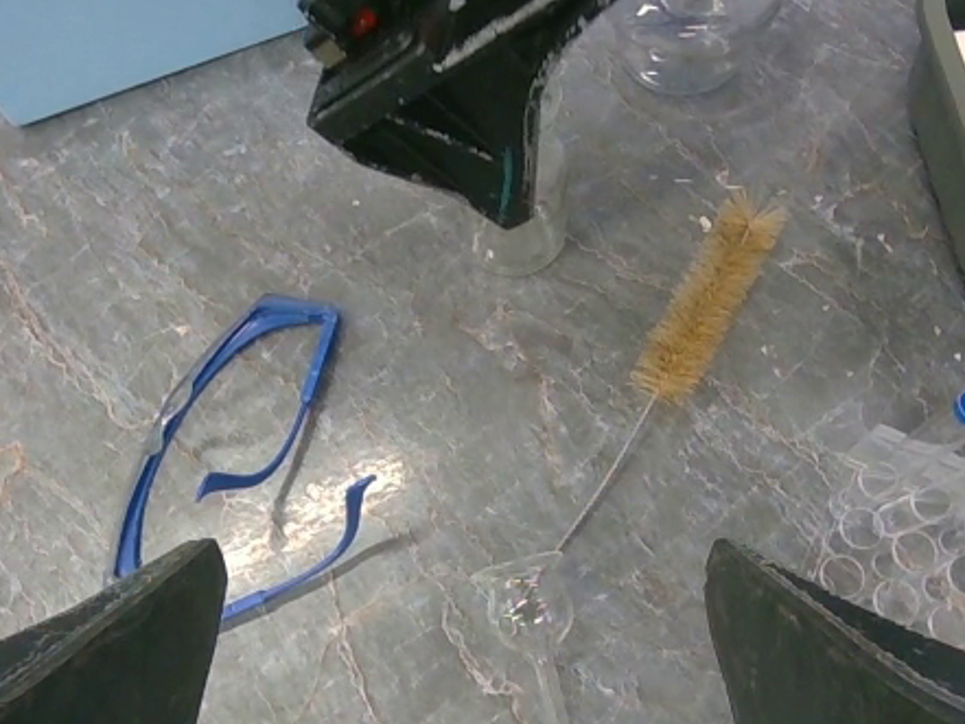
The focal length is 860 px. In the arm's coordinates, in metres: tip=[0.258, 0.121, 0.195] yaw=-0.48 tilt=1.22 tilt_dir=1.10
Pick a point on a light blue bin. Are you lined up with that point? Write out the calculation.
Light blue bin: pixel (79, 33)
Going straight down, the gripper lands at: (490, 675)
Offset right in the picture ≈ -0.178 m
Offset up in the picture ≈ 0.276 m
Picture right, in the arm's axes = (cos(yaw), sin(yaw)) = (cos(-0.48), sin(-0.48)) = (0.887, -0.462)
Picture up, in the arm's axes = (-sin(yaw), cos(yaw)) = (0.462, 0.887)
Move = offset right × picture right + offset up × picture up = -0.178 × (0.887, -0.462) + 0.276 × (0.462, 0.887) = (-0.030, 0.327) m
Target = tip + move = (0.258, 0.121) + (-0.030, 0.327) = (0.228, 0.448) m
Distance to move = √((-0.030)² + 0.327²) = 0.328 m
Lined up (within 0.02 m)? 0.328 ≥ 0.02, so no
